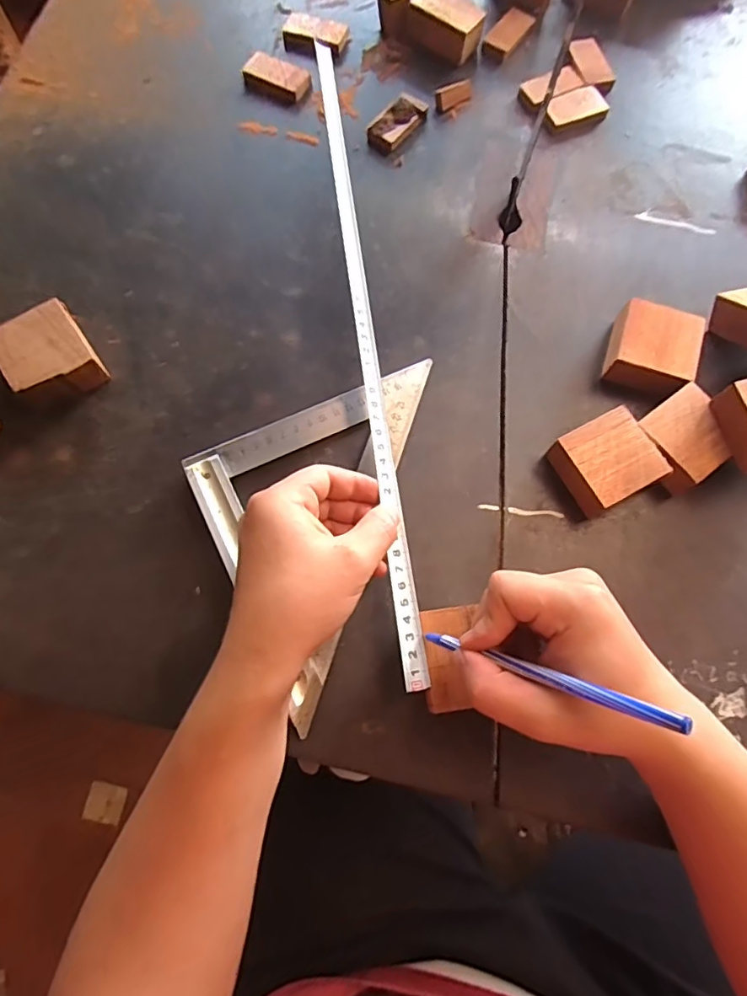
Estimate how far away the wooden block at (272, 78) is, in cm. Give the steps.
Endpoints: (243, 66), (309, 92)
True size ~ 6.2 cm
Apparent size = sqrt((309 - 243)**2 + (92 - 66)**2) = 71 px
Focal length ~ 540 px
Distance from the camera = focal length * true size / apparent size = 540 * 6.2 / 71 = 47.2 cm
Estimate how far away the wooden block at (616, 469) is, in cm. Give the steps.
Endpoints: (564, 486), (648, 435)
True size ~ 6.6 cm
Apparent size = sqrt((648 - 564)**2 + (486 - 435)**2) = 98 px
Distance from the camera = focal length * true size / apparent size = 540 * 6.6 / 98 = 36.4 cm
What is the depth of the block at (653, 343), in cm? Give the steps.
Endpoints: (609, 336), (699, 359)
True size ~ 6.8 cm
Apparent size = sqrt((699 - 609)**2 + (359 - 336)**2) = 93 px
Distance from the camera = focal length * true size / apparent size = 540 * 6.8 / 93 = 39.5 cm
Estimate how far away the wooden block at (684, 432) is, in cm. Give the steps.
Endpoints: (669, 397), (701, 482)
True size ~ 6.3 cm
Apparent size = sqrt((701 - 669)**2 + (482 - 397)**2) = 91 px
Distance from the camera = focal length * true size / apparent size = 540 * 6.3 / 91 = 37.4 cm
